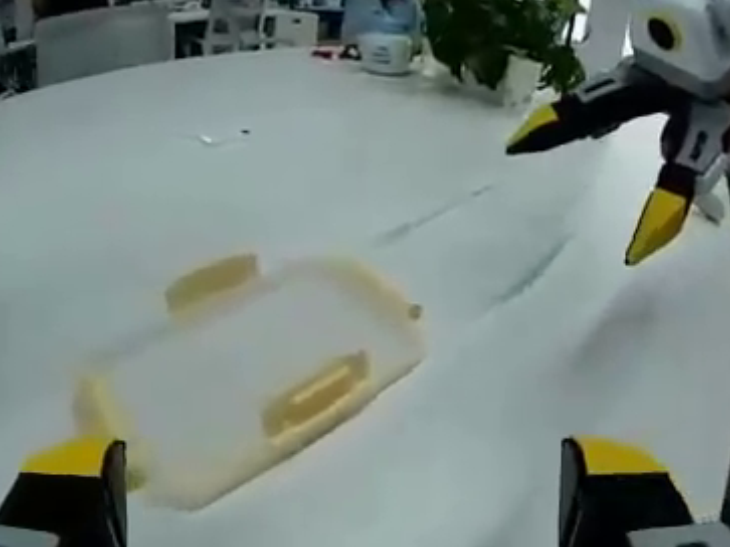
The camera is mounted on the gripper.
Find which of the point at (618,19) and the white bench at (27,222) lies farther from the camera.
the point at (618,19)
Say the depth of the point at (9,218).
29.9 centimeters
Give the 3D distance separating the point at (51,292) and the white bench at (27,222).
12.3 centimeters
Guess how far the point at (706,373) is from the lens.
24.9 centimeters
Is the point at (328,379) further away from the camera than the point at (51,292)? Write 1 for yes and 0 for no.
0
